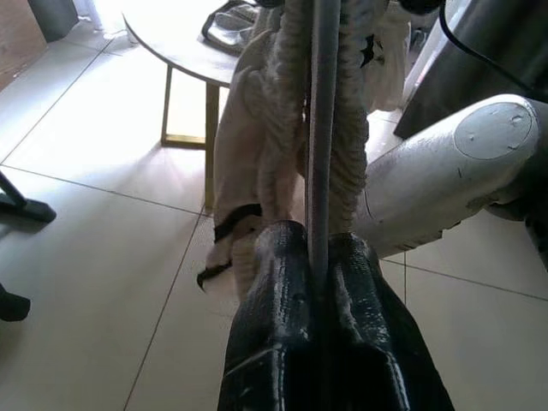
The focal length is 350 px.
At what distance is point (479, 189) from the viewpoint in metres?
0.265

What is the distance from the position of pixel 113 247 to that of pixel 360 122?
0.921 m

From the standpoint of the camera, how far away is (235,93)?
0.136 meters

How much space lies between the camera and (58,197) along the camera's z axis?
946 mm

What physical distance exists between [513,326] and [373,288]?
106.1 cm

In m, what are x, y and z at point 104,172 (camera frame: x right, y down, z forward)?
(-0.490, -0.095, 0.987)

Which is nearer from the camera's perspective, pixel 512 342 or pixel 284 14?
pixel 284 14

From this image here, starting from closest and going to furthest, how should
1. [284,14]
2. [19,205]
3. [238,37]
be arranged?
[284,14], [238,37], [19,205]

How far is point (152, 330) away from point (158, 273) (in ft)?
0.443

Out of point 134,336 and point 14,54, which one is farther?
point 14,54

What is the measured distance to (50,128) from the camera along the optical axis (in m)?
1.047

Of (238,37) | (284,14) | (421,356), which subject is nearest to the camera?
(421,356)

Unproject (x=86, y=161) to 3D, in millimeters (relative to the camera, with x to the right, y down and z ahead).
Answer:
(-551, -128, 1000)

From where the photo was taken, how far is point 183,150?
1052mm

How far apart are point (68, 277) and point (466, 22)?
1.261 m

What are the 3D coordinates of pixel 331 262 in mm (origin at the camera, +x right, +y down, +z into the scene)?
(12, 13, 78)

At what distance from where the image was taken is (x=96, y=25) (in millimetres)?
1370

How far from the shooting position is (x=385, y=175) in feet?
1.002

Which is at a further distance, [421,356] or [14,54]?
[14,54]

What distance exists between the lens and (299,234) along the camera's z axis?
85 millimetres

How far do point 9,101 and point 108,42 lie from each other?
423mm

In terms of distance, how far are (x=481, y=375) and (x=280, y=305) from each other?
0.980 m

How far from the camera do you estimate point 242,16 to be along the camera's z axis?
673 mm
